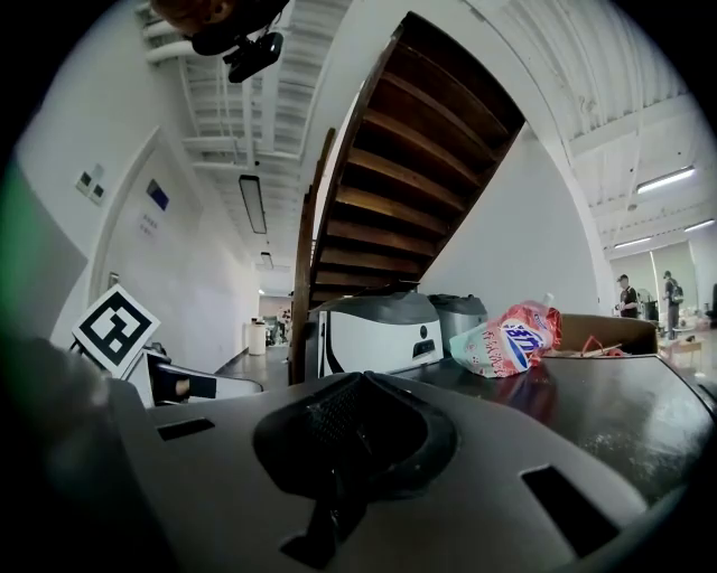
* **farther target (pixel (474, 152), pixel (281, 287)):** Pixel (281, 287).
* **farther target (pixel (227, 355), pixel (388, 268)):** Pixel (227, 355).
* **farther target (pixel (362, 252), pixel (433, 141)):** Pixel (362, 252).
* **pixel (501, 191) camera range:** 3.8ft.
